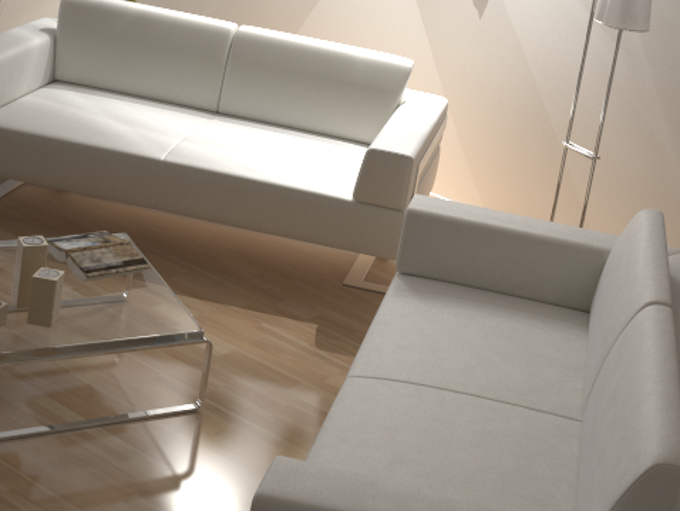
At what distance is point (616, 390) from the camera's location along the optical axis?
2792 mm

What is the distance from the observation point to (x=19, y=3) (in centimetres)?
627

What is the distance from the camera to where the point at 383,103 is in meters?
4.92

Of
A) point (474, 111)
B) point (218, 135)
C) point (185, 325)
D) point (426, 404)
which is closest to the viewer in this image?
point (426, 404)

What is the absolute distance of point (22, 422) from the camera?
11.8 feet

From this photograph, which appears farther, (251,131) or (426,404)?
(251,131)

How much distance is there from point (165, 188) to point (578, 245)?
1558mm

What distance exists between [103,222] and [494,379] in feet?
6.99

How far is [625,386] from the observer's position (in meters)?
2.75

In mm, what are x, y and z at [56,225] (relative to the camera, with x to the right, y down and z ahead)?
(-1042, -125, 4840)

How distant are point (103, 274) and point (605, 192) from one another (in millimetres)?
2255

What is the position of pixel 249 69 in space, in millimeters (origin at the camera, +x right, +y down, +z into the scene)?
(-364, -737, 4999)

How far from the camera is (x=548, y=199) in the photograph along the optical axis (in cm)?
536

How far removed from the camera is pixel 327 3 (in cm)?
584

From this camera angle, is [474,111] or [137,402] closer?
[137,402]

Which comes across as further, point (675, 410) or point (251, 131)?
point (251, 131)

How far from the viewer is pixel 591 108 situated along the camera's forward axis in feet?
16.8

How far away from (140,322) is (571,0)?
7.83 ft

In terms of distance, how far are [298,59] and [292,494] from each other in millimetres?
2836

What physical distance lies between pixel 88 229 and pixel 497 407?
219 cm

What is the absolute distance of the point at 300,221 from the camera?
4.48 metres

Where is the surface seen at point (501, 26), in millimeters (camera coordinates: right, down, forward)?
(689, -974, 5293)

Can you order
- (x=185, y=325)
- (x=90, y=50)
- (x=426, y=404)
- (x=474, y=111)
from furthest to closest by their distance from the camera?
(x=474, y=111) → (x=90, y=50) → (x=185, y=325) → (x=426, y=404)
